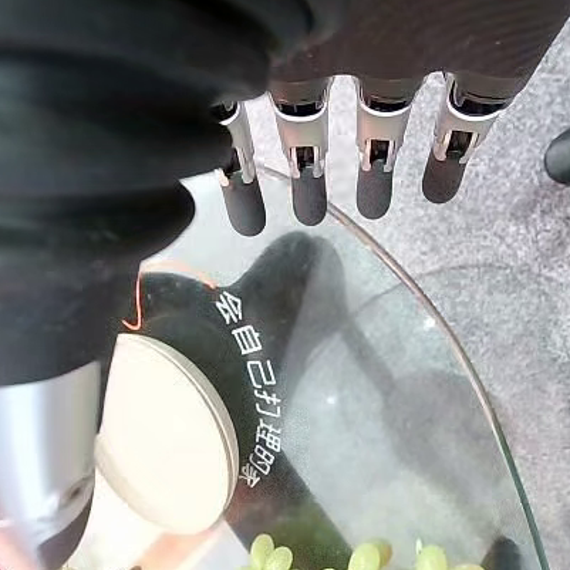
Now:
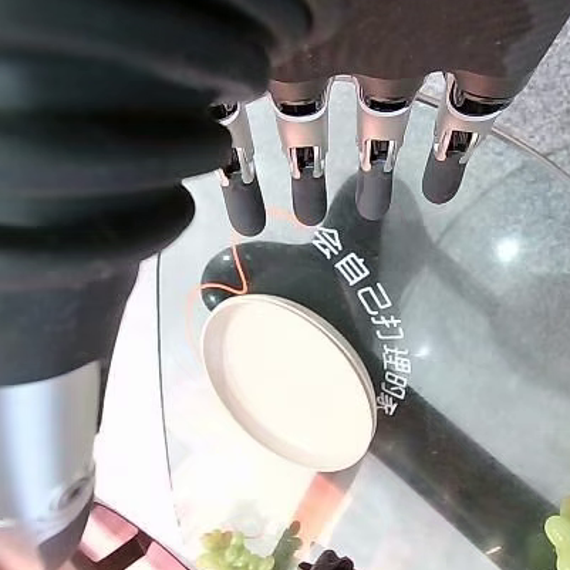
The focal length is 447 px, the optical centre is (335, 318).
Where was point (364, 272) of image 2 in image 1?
[257, 346]
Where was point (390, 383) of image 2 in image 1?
[258, 456]
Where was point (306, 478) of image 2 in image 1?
[152, 534]
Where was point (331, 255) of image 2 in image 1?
[231, 321]
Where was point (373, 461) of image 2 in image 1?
[224, 528]
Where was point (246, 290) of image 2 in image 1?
[139, 328]
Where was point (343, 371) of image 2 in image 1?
[212, 436]
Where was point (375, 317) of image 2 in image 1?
[258, 391]
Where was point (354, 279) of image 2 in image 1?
[247, 349]
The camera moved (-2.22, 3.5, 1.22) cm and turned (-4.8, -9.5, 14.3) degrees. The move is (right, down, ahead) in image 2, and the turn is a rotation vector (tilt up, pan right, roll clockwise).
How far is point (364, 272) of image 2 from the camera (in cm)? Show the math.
Same point in image 1: (257, 346)
Lens distortion: small
With the camera's turn undone = (257, 346) rotated by (4.8, 9.5, -14.3) degrees = (336, 318)
Disparity in y = 318 - 272 = 46 px
Pixels from centre = 318 - 318 = 0 px
Depth = (focal length * move down - pixels from centre * move ahead) / disparity = (447 * 3.5 - 0 * 1.22) / 46 = (1564.5 - 0) / 46 = 1564.5 / 46 = 34.0 cm
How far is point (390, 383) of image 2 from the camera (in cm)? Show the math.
Same point in image 1: (258, 456)
Lens distortion: small
With the camera's turn undone = (258, 456) rotated by (4.8, 9.5, -14.3) degrees = (364, 420)
Disparity in y = 420 - 383 = 37 px
Pixels from centre = 420 - 318 = 102 px
Depth = (focal length * move down - pixels from centre * move ahead) / disparity = (447 * 3.5 - 102 * 1.22) / 37 = (1564.5 - 124.44) / 37 = 1440.06 / 37 = 38.9 cm
